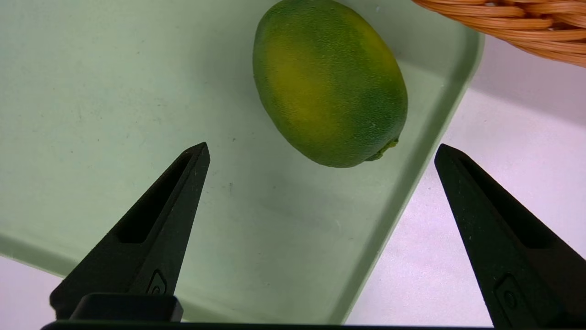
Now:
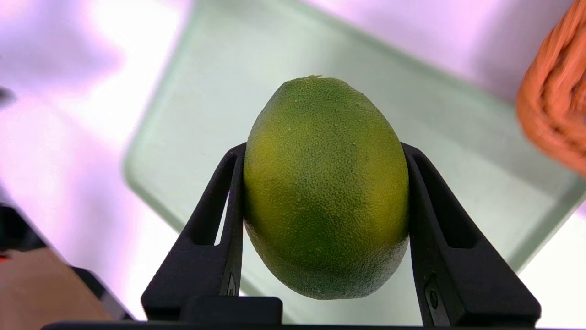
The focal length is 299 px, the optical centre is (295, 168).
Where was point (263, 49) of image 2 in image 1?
out of view
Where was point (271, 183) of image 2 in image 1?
moved
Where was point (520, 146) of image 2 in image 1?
[411, 14]
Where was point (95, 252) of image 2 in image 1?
out of view
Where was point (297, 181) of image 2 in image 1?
moved
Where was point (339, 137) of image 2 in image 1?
moved
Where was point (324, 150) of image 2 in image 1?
moved
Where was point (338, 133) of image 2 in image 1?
moved
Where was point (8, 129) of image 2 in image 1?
out of view
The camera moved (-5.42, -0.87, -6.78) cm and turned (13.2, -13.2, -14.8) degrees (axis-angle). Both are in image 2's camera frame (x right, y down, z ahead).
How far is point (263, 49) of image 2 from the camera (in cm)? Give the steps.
Match in image 1: out of view, so can't triangulate
Depth ≈ 31.1 cm
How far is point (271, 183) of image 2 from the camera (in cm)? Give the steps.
Match in image 1: it moved, so can't triangulate
Depth ≈ 10.4 cm
